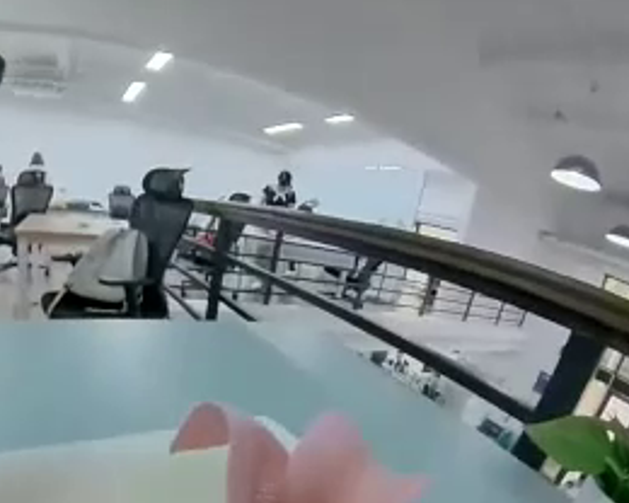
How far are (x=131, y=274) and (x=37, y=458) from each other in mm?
1563

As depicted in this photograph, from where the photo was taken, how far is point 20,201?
3016 millimetres

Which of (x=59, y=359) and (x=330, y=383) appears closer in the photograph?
(x=59, y=359)

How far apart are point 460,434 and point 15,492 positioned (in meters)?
0.561

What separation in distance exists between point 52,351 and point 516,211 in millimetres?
7278

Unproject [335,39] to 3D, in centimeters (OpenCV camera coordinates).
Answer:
(24.9, -210.8, 368.5)

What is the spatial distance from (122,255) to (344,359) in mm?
1334

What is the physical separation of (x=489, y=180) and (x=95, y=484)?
6566 mm

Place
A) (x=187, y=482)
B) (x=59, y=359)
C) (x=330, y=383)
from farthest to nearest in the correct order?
(x=330, y=383) > (x=59, y=359) > (x=187, y=482)

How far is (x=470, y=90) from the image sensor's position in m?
4.937

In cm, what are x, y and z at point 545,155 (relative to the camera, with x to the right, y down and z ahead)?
(392.6, -179.6, 619.6)

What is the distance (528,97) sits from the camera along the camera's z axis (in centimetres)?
502.4

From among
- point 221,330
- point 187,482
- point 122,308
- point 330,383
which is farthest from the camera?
point 122,308

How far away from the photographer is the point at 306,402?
48.2 cm

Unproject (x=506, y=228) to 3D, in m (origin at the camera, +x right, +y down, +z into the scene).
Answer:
(3.387, -0.531, 6.508)

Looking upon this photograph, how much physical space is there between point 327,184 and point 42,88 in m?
5.645

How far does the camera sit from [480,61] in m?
4.643

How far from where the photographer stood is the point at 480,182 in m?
5.833

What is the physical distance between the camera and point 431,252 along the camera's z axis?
0.774 metres

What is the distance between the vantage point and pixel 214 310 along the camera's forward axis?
1.669 meters

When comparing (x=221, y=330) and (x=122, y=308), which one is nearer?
(x=221, y=330)

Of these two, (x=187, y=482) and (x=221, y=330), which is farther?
(x=221, y=330)

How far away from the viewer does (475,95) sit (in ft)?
16.442
